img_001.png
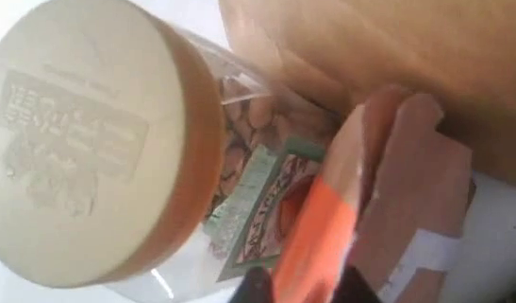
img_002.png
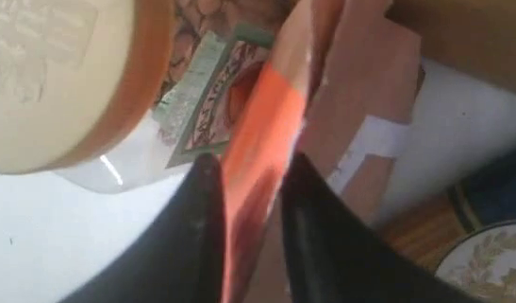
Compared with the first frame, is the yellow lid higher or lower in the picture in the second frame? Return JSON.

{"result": "higher"}

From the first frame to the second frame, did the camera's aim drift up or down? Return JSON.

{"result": "down"}

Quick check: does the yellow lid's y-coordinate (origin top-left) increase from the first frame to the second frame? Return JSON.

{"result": "no"}

